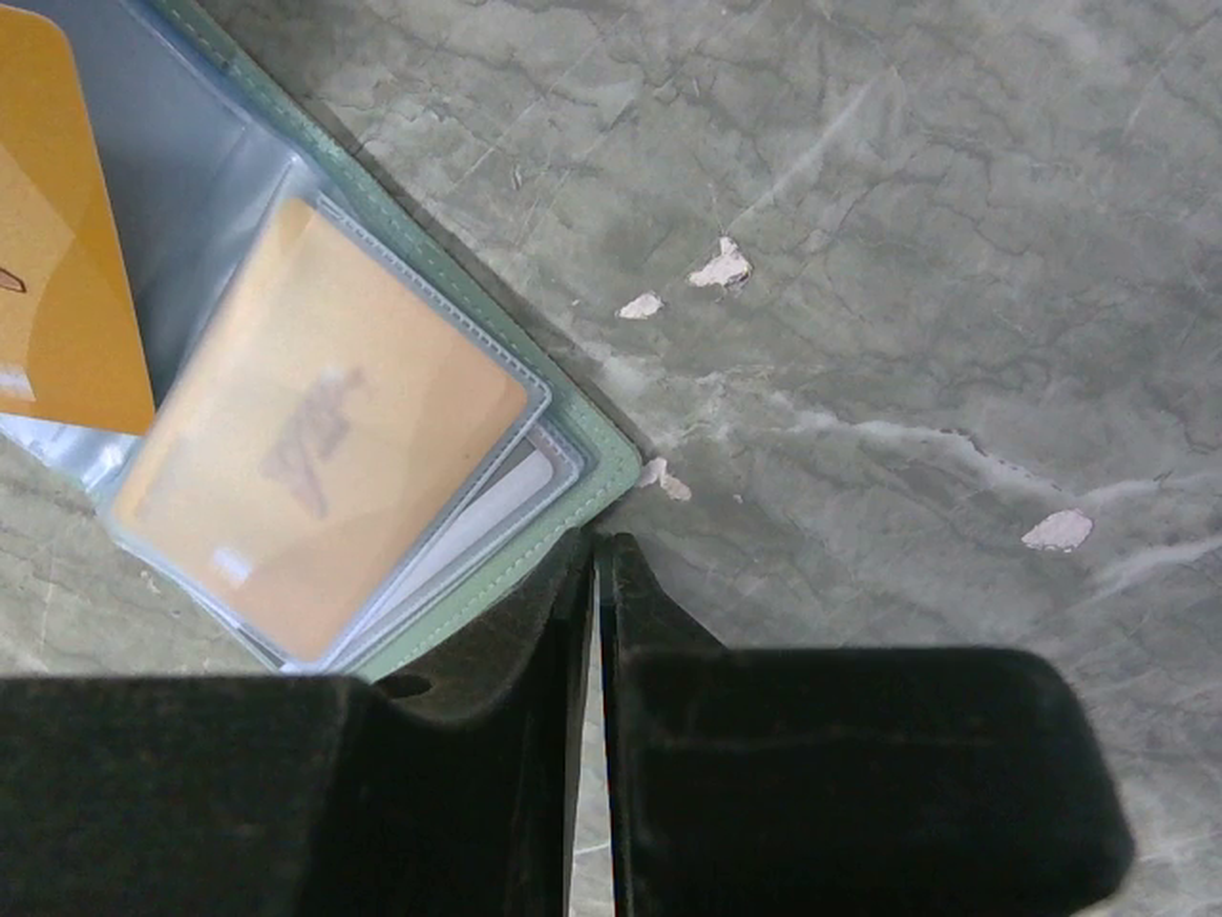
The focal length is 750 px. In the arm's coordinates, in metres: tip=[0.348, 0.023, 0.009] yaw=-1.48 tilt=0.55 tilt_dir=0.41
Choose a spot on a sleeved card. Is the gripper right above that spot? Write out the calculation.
Sleeved card: pixel (316, 461)
Going straight down, the gripper lands at: (611, 533)
Offset right in the picture ≈ -0.056 m
Offset up in the picture ≈ 0.016 m
Picture right, in the arm's axes = (cos(yaw), sin(yaw)) = (cos(-1.48), sin(-1.48)) = (0.091, -0.996)
Picture up, in the arm's axes = (-sin(yaw), cos(yaw)) = (0.996, 0.091)
Move = offset right · picture right + offset up · picture up = -0.056 · (0.091, -0.996) + 0.016 · (0.996, 0.091) = (0.011, 0.057) m
Goal = tip + move = (0.348, 0.023) + (0.011, 0.057) = (0.359, 0.080) m
Length of the move = √(0.011² + 0.057²) = 0.058 m
Lined up (within 0.02 m)? 0.058 ≥ 0.02, so no
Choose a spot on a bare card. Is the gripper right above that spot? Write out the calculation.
Bare card: pixel (58, 251)
Going straight down, the gripper lands at: (611, 533)
Offset right in the picture ≈ -0.085 m
Offset up in the picture ≈ 0.057 m
Picture right, in the arm's axes = (cos(yaw), sin(yaw)) = (cos(-1.48), sin(-1.48)) = (0.091, -0.996)
Picture up, in the arm's axes = (-sin(yaw), cos(yaw)) = (0.996, 0.091)
Move = offset right · picture right + offset up · picture up = -0.085 · (0.091, -0.996) + 0.057 · (0.996, 0.091) = (0.049, 0.090) m
Goal = tip + move = (0.348, 0.023) + (0.049, 0.090) = (0.397, 0.113) m
Length of the move = √(0.049² + 0.090²) = 0.102 m
Lined up (within 0.02 m)? 0.102 ≥ 0.02, so no
